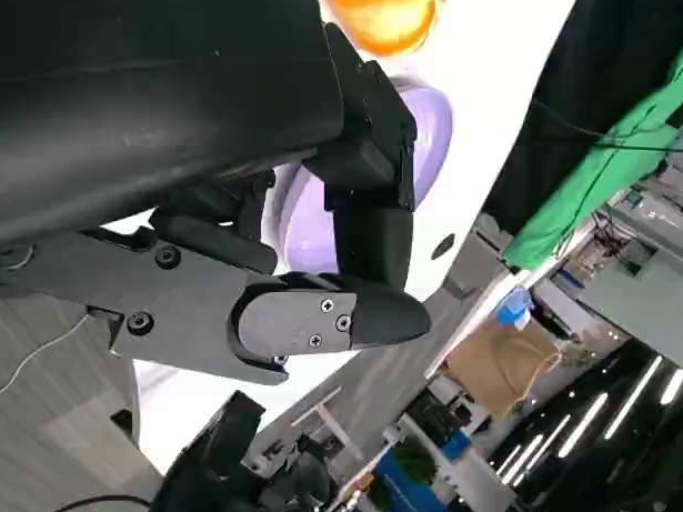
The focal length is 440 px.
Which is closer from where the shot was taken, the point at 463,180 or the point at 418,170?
the point at 418,170

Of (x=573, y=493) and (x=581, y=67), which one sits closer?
(x=581, y=67)

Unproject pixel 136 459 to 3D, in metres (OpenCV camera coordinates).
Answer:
(-1.017, 1.011, 2.173)

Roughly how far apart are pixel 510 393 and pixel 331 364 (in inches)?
32.22

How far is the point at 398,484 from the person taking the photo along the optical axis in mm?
6208

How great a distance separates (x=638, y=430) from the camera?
14.591ft

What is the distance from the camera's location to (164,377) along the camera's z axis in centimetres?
38.7

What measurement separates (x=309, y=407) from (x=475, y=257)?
110.01 inches

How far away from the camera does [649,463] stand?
3.960 meters

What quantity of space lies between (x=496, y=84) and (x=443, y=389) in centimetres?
662.4

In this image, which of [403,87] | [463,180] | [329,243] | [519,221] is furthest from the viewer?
[519,221]

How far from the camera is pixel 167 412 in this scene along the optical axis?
43.6 centimetres

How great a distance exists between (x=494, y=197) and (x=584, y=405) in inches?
222.08

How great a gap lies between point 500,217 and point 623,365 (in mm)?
5535

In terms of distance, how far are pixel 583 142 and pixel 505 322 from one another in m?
0.772

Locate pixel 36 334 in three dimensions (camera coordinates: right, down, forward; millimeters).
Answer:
(-862, 224, 1242)

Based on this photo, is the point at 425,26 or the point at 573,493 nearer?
the point at 425,26

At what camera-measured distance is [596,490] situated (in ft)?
14.861

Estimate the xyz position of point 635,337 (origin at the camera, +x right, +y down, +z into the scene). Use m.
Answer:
(0.791, 0.219, 1.148)

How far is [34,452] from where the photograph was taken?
157.7 cm

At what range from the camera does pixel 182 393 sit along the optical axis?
17.06 inches

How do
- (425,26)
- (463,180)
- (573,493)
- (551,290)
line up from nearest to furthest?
(425,26)
(463,180)
(573,493)
(551,290)

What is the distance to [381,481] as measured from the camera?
20.572 ft
